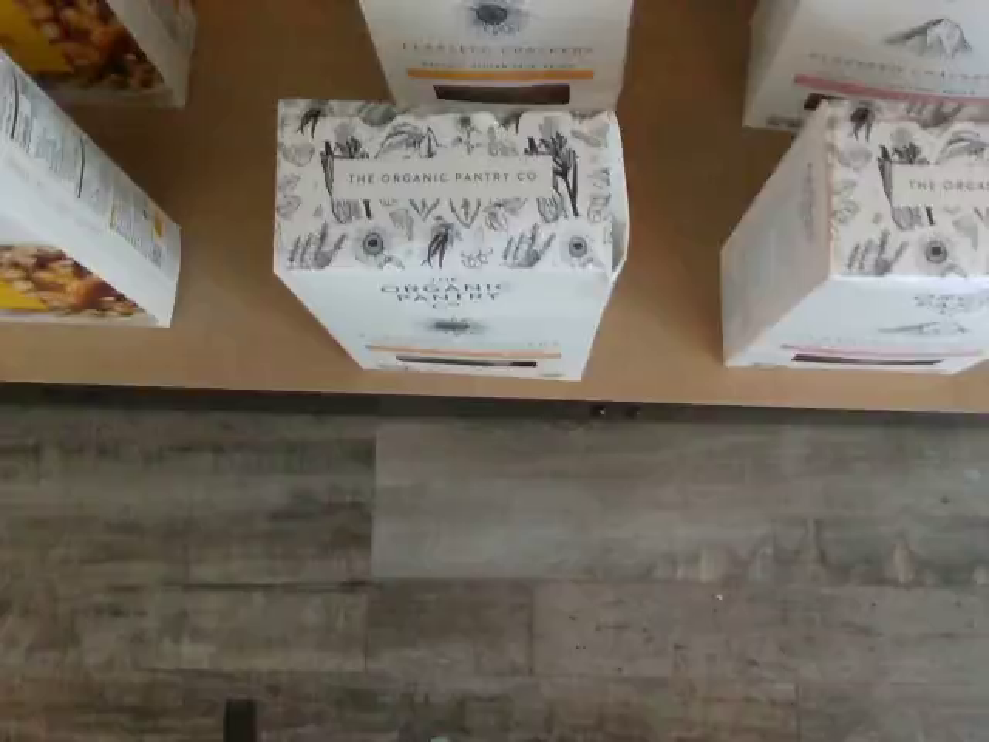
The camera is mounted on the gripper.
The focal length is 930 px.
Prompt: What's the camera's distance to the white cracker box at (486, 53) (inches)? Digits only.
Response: 17.6

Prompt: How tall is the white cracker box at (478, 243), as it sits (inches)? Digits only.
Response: 7.5

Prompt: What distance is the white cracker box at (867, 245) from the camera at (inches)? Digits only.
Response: 12.7

